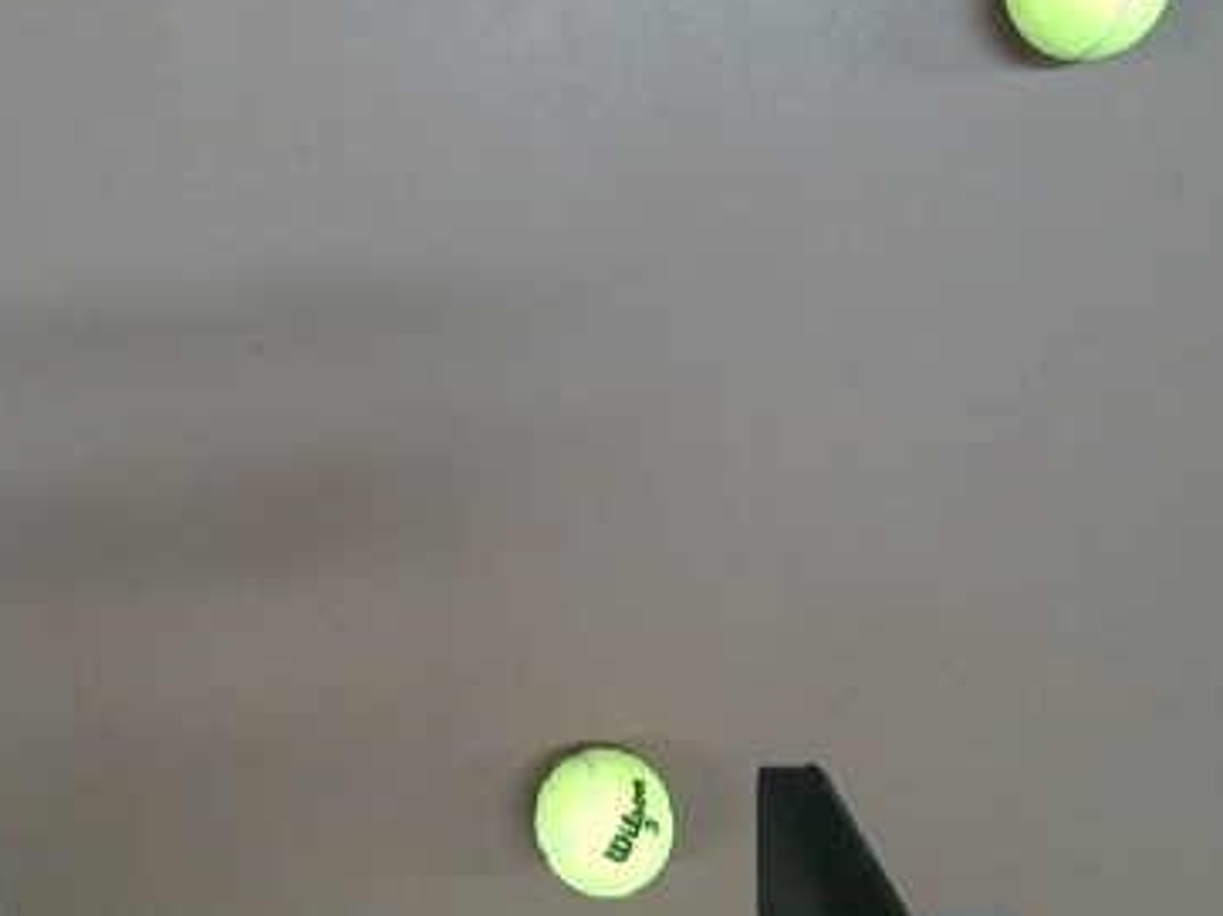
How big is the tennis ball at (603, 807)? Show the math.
Actual span ~ 7.0 cm
Edges: (603, 745), (603, 897)
Span in pixels = 897 - 745 = 152 px
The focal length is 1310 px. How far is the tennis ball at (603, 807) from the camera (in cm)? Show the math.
Depth = focal length * actual span / span in pixels = 1310 * 7.0 / 152 = 60.3 cm
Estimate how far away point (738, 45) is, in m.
0.612
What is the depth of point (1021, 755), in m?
0.668
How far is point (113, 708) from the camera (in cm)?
67.3
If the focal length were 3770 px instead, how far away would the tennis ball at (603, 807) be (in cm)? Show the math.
Depth = focal length * actual span / span in pixels = 3770 * 7.0 / 152 = 173.6 cm
